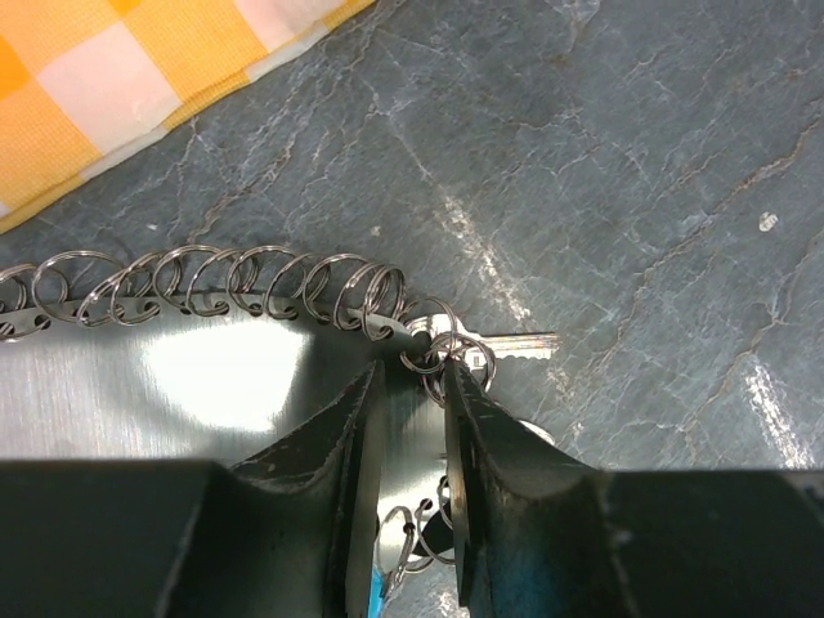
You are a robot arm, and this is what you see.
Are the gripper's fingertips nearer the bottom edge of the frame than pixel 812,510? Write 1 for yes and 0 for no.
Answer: 0
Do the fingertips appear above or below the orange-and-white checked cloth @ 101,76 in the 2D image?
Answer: below
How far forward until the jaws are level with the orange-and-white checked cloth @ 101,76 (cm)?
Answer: 4.4
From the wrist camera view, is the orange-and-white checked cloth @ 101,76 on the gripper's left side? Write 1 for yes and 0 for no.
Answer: 1
